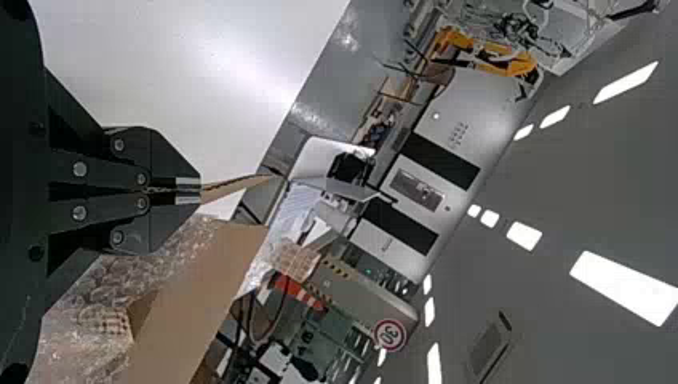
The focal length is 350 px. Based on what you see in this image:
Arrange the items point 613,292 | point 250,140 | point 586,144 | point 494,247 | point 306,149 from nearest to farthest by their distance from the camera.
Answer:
point 250,140 < point 306,149 < point 613,292 < point 586,144 < point 494,247

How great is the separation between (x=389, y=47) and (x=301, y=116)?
166.5 cm

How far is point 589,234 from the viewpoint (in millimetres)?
3397

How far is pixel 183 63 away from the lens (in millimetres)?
338

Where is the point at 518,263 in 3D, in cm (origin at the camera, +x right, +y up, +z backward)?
(238.2, -96.4, -456.9)

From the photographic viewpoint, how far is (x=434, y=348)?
5.78 m

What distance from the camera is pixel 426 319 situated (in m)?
7.43

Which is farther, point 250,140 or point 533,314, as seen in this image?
point 533,314

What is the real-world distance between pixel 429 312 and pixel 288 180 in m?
7.34

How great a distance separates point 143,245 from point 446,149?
10.84 metres

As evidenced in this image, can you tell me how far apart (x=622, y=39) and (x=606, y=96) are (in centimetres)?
156.3

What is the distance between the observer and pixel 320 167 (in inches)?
50.11

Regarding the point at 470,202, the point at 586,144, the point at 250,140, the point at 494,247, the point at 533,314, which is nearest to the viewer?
the point at 250,140

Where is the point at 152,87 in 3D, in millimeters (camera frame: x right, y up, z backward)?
(-175, 97, -322)

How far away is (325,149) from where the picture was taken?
122.8 centimetres

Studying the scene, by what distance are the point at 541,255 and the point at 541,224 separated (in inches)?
26.79

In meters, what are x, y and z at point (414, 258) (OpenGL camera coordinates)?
(2.317, -2.081, -10.626)

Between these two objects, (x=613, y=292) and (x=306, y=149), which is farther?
(x=613, y=292)

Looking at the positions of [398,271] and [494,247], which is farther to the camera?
[398,271]

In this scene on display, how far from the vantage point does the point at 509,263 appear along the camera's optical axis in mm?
4880

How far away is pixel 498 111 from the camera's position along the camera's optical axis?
9.99 metres

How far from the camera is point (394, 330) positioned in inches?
186.64

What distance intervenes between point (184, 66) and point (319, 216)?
1268mm
